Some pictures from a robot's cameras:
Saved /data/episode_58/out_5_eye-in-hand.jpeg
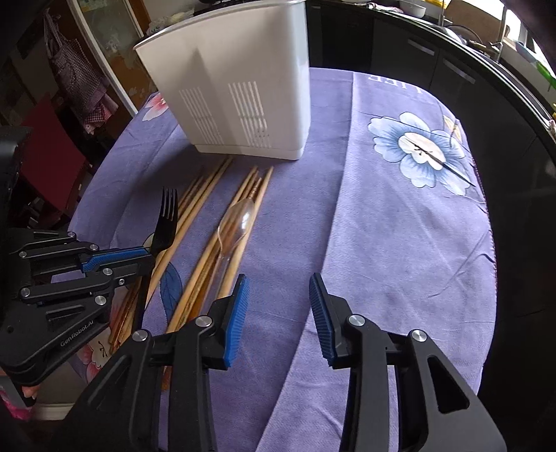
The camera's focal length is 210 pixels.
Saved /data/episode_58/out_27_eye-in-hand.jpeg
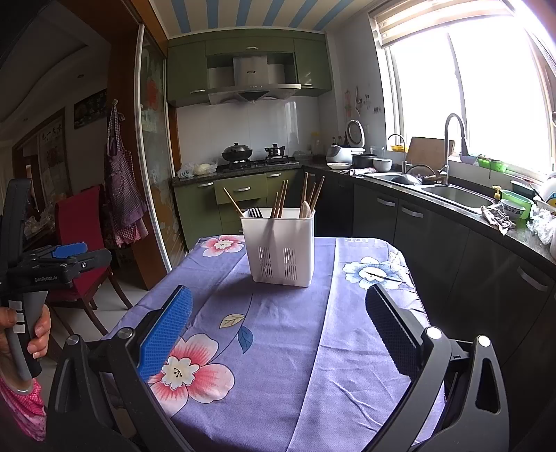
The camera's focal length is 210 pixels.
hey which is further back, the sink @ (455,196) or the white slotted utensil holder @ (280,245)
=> The sink.
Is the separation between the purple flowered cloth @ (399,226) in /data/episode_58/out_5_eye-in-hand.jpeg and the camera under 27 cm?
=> Yes.
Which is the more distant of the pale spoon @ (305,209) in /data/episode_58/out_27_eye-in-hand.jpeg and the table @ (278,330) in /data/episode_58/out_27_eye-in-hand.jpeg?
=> The pale spoon.
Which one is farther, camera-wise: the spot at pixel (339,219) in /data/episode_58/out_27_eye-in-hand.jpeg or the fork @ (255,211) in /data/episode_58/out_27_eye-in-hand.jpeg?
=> The spot at pixel (339,219) in /data/episode_58/out_27_eye-in-hand.jpeg.
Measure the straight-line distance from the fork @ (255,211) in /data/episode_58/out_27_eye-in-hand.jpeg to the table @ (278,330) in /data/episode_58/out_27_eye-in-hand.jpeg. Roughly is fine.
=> 25 cm.
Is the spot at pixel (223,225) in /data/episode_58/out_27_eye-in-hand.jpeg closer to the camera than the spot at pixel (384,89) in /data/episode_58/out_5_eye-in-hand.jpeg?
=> No.
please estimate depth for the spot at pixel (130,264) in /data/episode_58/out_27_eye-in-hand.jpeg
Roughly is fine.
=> 205 cm.
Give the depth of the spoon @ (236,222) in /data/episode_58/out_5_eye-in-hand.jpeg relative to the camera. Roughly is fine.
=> 19 cm.
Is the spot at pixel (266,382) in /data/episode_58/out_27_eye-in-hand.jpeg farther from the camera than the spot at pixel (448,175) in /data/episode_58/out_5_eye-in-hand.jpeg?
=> Yes.
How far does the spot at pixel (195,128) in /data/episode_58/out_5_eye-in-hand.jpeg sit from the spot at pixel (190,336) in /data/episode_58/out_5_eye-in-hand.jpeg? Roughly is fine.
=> 21 cm.
